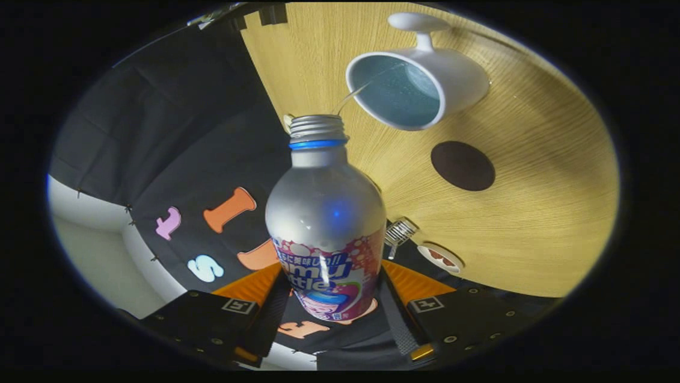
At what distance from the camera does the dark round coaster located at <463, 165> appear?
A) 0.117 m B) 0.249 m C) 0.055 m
B
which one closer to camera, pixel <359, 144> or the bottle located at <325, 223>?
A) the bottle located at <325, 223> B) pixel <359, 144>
A
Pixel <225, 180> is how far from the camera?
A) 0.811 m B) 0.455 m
A
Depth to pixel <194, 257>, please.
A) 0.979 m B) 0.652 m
B
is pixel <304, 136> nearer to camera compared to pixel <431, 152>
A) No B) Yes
B
